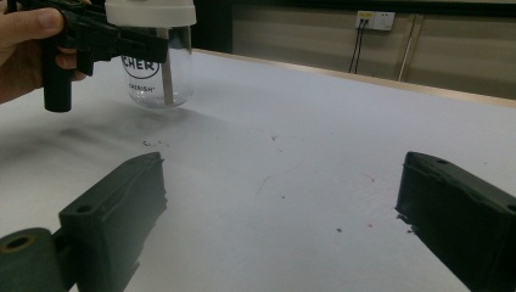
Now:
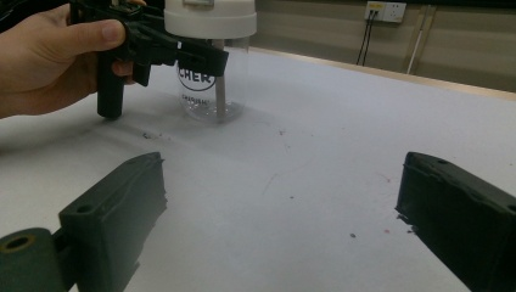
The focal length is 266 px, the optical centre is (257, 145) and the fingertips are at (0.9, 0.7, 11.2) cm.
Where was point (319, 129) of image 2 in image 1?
[309, 134]
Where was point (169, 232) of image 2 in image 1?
[169, 231]
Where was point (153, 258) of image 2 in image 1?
[153, 258]
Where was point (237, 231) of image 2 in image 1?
[233, 230]
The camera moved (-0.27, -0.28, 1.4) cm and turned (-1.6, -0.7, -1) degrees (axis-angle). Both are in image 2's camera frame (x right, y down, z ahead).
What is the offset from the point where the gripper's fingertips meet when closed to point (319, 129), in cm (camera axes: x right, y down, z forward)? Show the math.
Same point in image 1: (309, 134)
Lens distortion: small
Without the rotation = (309, 134) rotated by (1.6, 0.7, 1) degrees = (313, 127)
Disparity in x = 313 - 319 = -6 px, too small to triangulate
Depth by eye ≈ 26.4 cm
Right of the camera = (x - centre x) · depth / focal length = (319 - 257) · 26.4 / 266 = 6.2 cm
Down from the camera = (y - centre y) · depth / focal length = (129 - 145) · 26.4 / 266 = -1.6 cm
From the fingertips = (right, down, depth) - fingertips = (6.2, -1.6, 26.4) - (0.9, 0.7, 11.2) = (5.3, -2.3, 15.2) cm
Between the fingers? no
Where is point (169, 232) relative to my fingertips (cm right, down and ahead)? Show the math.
Same point in image 1: (169, 231)
Lens distortion: small, but there's too little parallax to triangulate reliably
Depth by eye ≈ 16.3 cm
Right of the camera = (x - centre x) · depth / focal length = (169 - 257) · 16.3 / 266 = -5.4 cm
Down from the camera = (y - centre y) · depth / focal length = (232 - 145) · 16.3 / 266 = 5.3 cm
From the fingertips = (right, down, depth) - fingertips = (-5.4, 5.3, 16.3) - (0.9, 0.7, 11.2) = (-6.3, 4.6, 5.1) cm
Between the fingers? no
